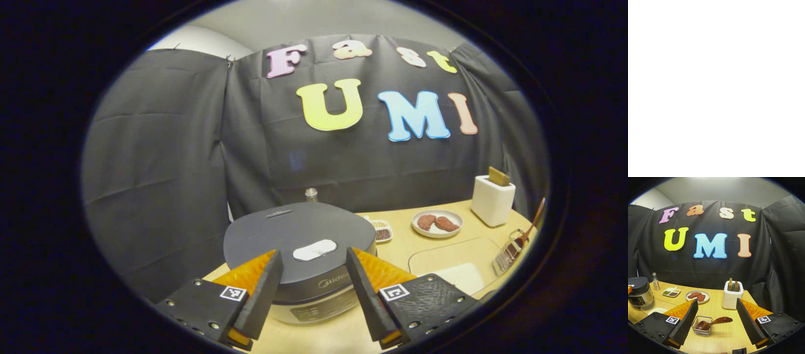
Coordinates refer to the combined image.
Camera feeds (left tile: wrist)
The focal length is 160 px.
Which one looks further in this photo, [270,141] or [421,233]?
[270,141]

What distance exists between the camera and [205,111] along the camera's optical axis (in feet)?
2.402

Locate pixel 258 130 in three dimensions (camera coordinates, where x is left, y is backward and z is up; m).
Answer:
(0.310, -0.801, 0.306)

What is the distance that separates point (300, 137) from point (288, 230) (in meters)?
0.620

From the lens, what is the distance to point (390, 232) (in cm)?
44.4

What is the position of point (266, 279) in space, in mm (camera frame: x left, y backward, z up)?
(37, -94, -89)

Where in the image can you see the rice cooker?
(294, 231)

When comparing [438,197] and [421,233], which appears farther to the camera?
[438,197]

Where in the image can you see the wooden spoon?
(535, 221)

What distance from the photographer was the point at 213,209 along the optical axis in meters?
0.748

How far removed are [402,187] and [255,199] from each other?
79.5cm

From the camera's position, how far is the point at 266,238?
21.5 cm

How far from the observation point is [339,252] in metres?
0.166

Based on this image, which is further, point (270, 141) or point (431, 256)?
point (270, 141)

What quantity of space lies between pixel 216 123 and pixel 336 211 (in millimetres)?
983

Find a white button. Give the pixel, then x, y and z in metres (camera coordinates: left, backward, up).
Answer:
(314, 250), at (-0.001, -0.175, -0.099)

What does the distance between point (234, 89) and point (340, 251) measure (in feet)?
3.887

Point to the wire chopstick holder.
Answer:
(508, 252)

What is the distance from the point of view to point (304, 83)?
0.727 metres

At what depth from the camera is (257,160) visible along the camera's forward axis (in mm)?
821

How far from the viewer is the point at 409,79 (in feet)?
1.915
